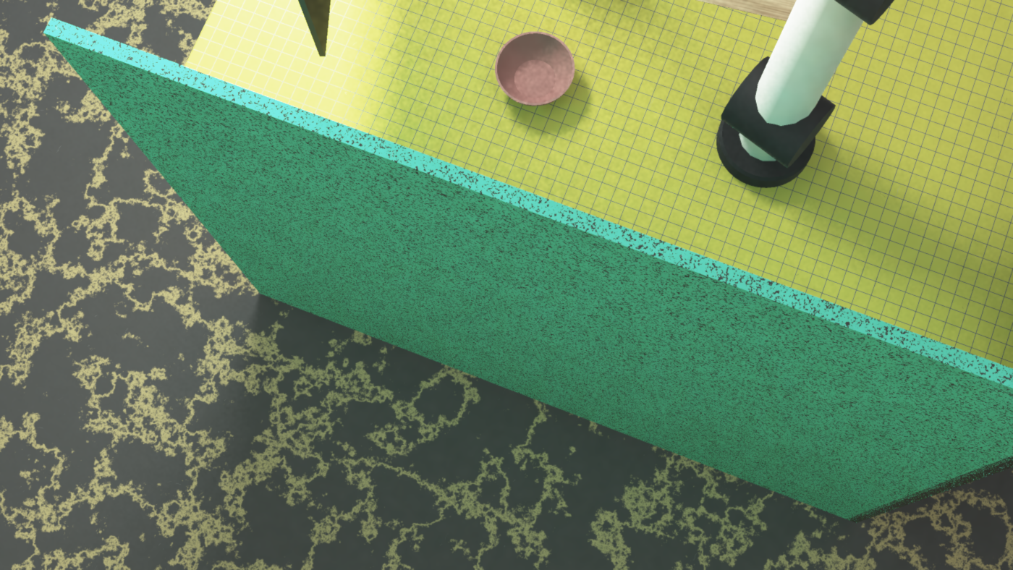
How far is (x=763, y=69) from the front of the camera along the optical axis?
1.673 m

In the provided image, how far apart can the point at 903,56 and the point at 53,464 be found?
1743mm

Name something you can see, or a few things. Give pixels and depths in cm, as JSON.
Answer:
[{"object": "bowl", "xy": [535, 68], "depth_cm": 185.2}]

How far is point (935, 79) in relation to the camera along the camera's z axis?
183.6 centimetres

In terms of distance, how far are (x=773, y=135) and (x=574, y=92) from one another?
0.310 m

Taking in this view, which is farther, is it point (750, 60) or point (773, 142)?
point (750, 60)

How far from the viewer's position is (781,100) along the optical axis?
1.609 m

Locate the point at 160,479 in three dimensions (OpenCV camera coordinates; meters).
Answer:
(-0.671, 0.377, 2.550)

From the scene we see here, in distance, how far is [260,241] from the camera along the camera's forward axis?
2142 millimetres

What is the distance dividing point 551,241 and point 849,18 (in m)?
0.406

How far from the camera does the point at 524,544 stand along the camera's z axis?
2.500 meters

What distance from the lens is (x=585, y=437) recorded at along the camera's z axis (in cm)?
254.9

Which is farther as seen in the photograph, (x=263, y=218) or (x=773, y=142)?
(x=263, y=218)

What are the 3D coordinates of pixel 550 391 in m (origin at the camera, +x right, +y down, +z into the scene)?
(0.082, 0.197, 2.423)

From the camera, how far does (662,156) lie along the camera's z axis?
1818 millimetres

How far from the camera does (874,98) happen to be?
1.831 meters

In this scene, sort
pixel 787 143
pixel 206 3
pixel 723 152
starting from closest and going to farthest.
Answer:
1. pixel 787 143
2. pixel 723 152
3. pixel 206 3

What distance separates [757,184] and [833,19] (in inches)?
15.49
